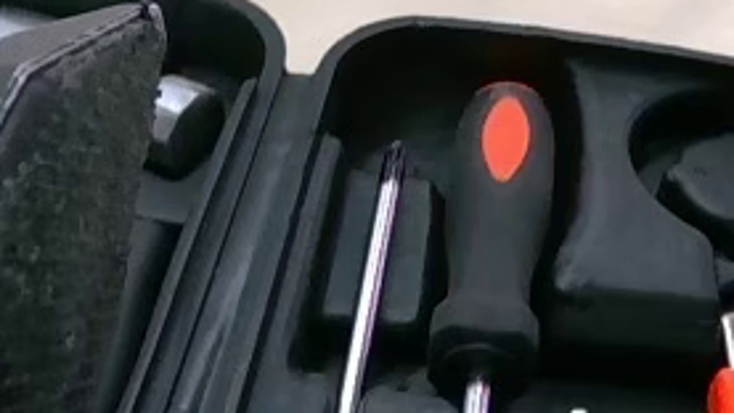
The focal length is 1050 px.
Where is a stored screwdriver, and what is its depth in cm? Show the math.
Position in the image: (483, 342)
Edges: (429, 362), (527, 371)
Span in pixels = sqrt((527 - 429)**2 + (371 - 362)**2) = 98 px
Physical span ~ 1.8 cm
Depth = focal length * physical span / span in pixels = 1050 * 1.8 / 98 = 19.3 cm
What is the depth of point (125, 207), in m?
0.088
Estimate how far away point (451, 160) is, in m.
0.244
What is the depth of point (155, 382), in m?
0.180
